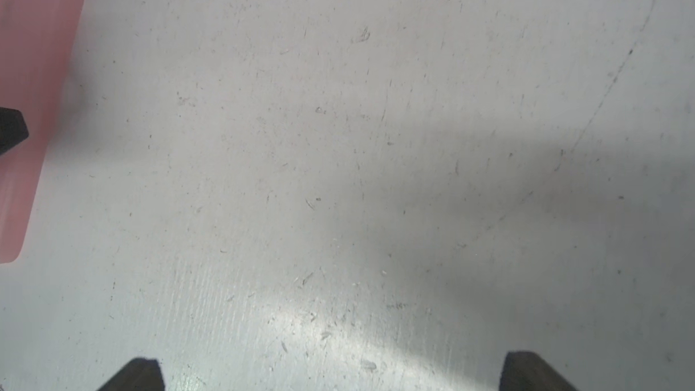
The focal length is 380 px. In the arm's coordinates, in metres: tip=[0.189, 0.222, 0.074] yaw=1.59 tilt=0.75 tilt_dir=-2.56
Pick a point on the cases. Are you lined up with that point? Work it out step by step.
Cases: at (10, 78)
Spot straight below the gripper: (378, 305)
Gap right in the picture ≈ -0.255 m
Gap up in the picture ≈ 0.117 m
Picture right, in the arm's axes = (cos(yaw), sin(yaw)) = (cos(1.59), sin(1.59)) = (-0.019, 1.000)
Picture up, in the arm's axes = (-sin(yaw), cos(yaw)) = (-1.000, -0.019)
Move = gap right · picture right + gap up · picture up = -0.255 · (-0.019, 1.000) + 0.117 · (-1.000, -0.019) = (-0.112, -0.257) m
Target = tip + move = (0.189, 0.222) + (-0.112, -0.257) = (0.077, -0.035) m
Length of the move = √((-0.112)² + (-0.257)²) = 0.280 m
Lined up (within 0.02 m)? 0.280 ≥ 0.02, so no
